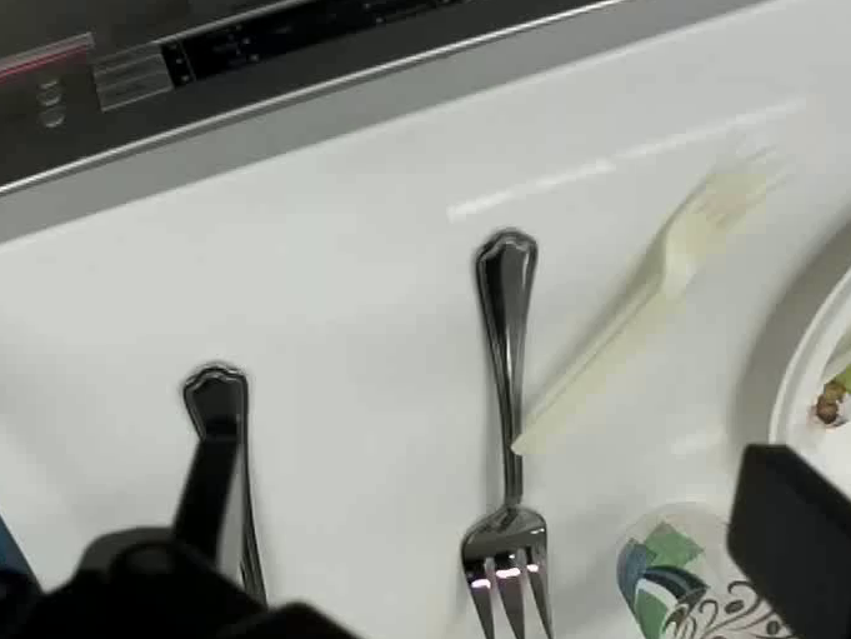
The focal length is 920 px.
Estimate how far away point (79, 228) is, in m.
0.30
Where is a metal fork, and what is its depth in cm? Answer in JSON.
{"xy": [509, 532], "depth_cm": 42.9}
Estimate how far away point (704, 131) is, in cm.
33.8
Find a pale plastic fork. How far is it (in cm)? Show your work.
Position in the image: (697, 231)
Endpoints: (517, 451), (765, 150)
Size in pixels = √((765 - 517)² + (451 - 150)²) = 390 px
True size ≈ 15.2 cm
Distance = focal length · true size / size in pixels = 920 · 15.2 / 390 = 35.9 cm
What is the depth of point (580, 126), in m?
0.33
